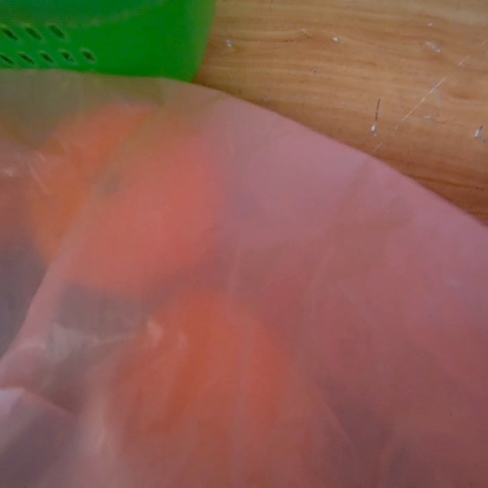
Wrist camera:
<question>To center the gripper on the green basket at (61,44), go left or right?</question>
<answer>left</answer>
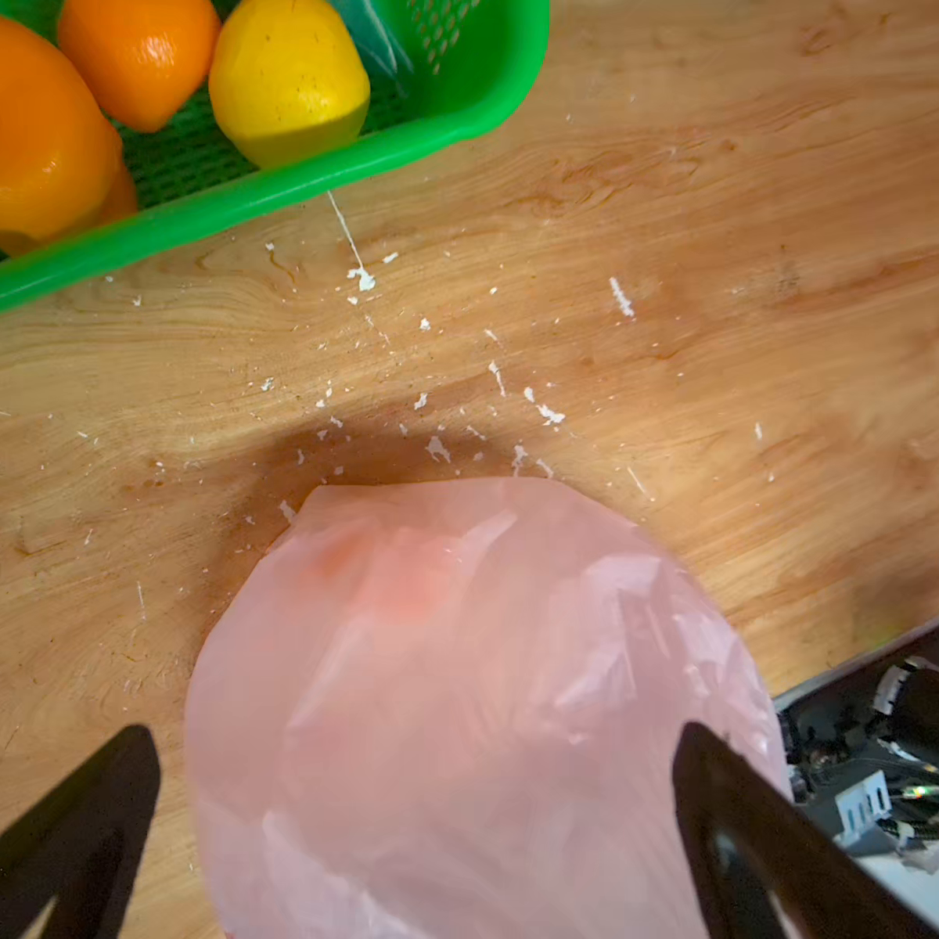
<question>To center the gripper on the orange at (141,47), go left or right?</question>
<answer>left</answer>
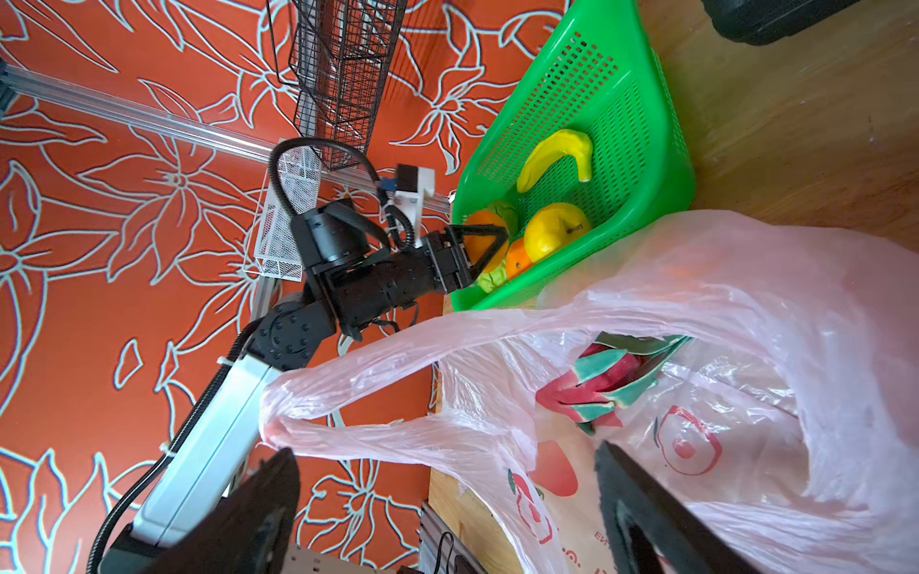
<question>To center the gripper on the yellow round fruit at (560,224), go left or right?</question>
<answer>right</answer>
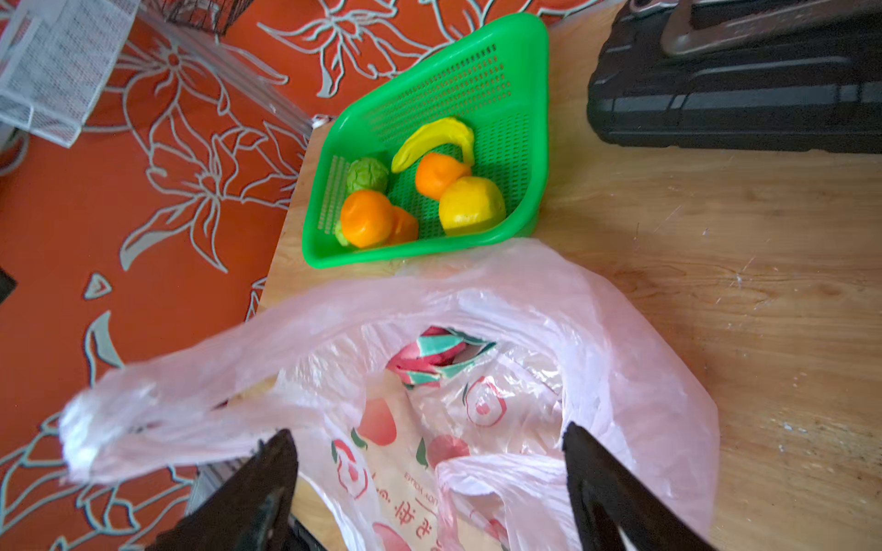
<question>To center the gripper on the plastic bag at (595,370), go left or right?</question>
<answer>right</answer>
